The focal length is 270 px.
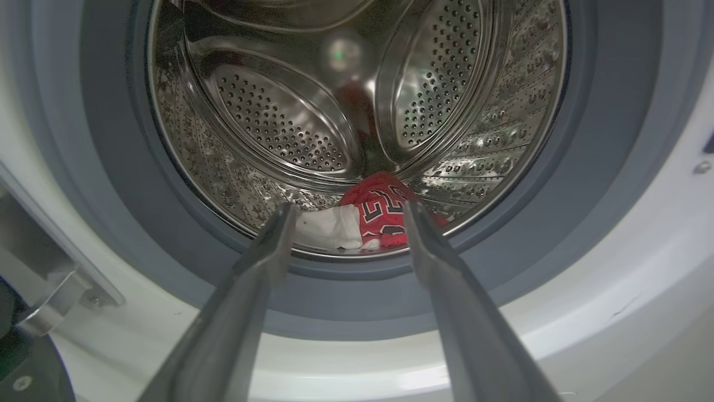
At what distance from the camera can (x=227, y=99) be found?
0.504 metres

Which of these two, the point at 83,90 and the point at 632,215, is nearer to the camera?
the point at 83,90

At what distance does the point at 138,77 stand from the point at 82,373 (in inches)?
9.29

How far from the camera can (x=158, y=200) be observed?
0.609ft

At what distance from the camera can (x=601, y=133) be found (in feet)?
0.551

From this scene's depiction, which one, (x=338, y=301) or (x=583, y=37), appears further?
(x=338, y=301)

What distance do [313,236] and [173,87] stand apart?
31.4 cm

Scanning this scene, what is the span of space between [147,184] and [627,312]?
0.381m

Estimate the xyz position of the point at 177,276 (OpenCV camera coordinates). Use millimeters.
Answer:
(-121, 56, 186)

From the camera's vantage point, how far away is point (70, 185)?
0.138 metres

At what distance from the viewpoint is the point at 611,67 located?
152mm

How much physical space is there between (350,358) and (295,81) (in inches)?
16.95

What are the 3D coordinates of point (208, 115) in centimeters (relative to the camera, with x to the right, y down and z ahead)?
(-26.1, -14.1, 48.8)

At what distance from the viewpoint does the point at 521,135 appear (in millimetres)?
409

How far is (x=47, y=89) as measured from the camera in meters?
0.112

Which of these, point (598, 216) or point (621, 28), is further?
point (598, 216)

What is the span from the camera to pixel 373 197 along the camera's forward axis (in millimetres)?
401

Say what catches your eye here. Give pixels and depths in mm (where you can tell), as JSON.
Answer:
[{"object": "grey rubber ring", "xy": [530, 240]}, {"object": "red basketball jersey", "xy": [385, 209], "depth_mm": 386}, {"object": "small off-white cloth", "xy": [329, 226], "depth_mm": 378}]
